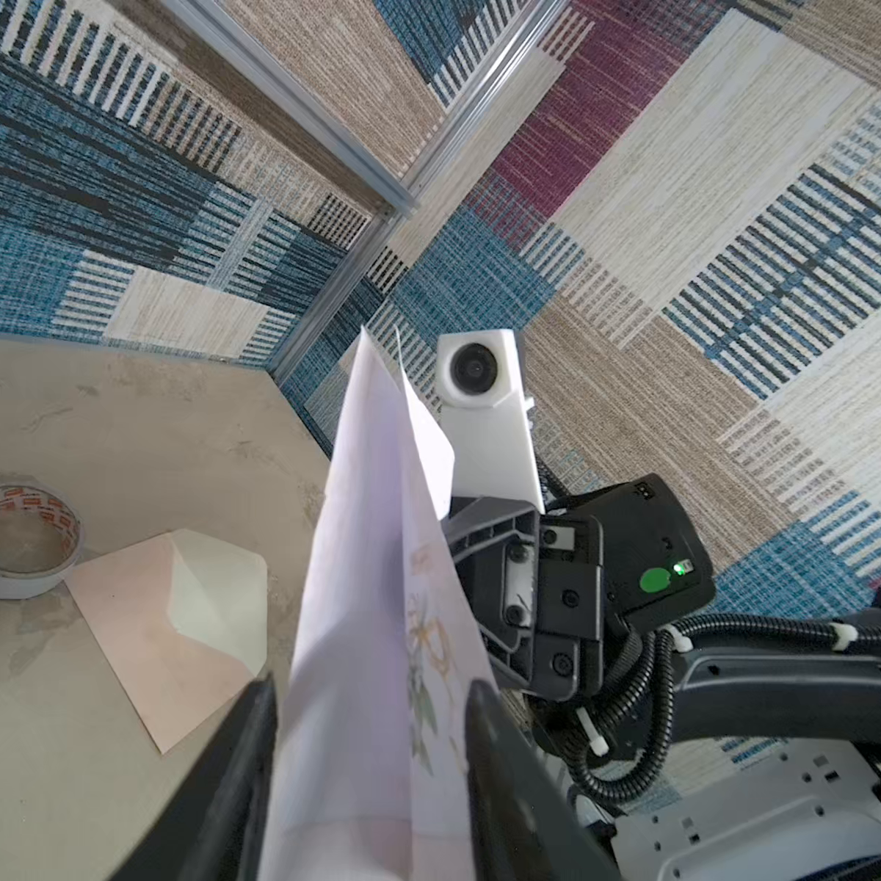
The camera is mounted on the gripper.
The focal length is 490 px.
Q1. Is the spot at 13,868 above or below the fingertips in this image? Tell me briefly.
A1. In the image, the spot at 13,868 is below the fingertips.

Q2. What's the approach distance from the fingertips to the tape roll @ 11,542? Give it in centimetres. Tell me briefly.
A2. About 26.1 centimeters, forward only.

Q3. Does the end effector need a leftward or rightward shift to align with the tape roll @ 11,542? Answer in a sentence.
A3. It's left for the tape roll @ 11,542.

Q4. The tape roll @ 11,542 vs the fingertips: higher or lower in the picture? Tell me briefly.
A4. The tape roll @ 11,542 is higher in the picture.

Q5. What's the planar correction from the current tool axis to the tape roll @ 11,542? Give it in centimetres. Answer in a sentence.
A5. The gripper should go 28.5 centimeters left and 17.2 centimeters down.

